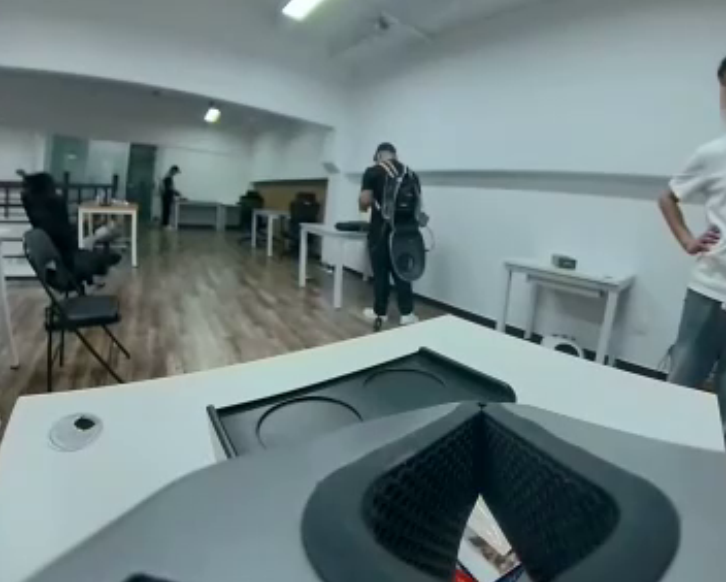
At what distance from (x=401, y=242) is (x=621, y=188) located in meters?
1.77

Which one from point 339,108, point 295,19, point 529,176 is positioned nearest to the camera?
point 529,176

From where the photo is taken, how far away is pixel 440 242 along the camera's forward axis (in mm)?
3176

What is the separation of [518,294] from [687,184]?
1849 millimetres

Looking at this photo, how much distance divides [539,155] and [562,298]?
1.20 metres

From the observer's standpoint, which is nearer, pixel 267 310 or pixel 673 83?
pixel 673 83

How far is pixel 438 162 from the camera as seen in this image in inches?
117.19

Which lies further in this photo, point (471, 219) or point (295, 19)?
point (295, 19)

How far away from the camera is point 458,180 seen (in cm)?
286.3

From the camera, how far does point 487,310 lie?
2.79 m

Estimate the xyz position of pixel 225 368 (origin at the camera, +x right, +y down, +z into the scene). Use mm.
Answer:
(-202, 112, 472)

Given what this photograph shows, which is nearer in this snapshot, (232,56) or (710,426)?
(710,426)

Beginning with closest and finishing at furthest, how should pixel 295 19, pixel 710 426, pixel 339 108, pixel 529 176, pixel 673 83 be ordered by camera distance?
pixel 710 426 → pixel 673 83 → pixel 529 176 → pixel 295 19 → pixel 339 108

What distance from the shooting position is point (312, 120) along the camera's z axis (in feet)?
13.51

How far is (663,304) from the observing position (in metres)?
1.48

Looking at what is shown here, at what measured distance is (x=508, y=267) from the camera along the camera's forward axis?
6.377 feet

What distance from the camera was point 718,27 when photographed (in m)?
0.69

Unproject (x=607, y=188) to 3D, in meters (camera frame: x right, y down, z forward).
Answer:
(1.720, -0.733, 1.699)

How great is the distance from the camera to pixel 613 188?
5.451 ft

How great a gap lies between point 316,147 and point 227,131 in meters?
2.19

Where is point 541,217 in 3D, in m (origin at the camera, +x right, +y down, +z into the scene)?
(1.420, -0.591, 2.197)

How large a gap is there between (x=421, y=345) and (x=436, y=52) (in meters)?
3.54

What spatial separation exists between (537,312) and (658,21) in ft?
8.34
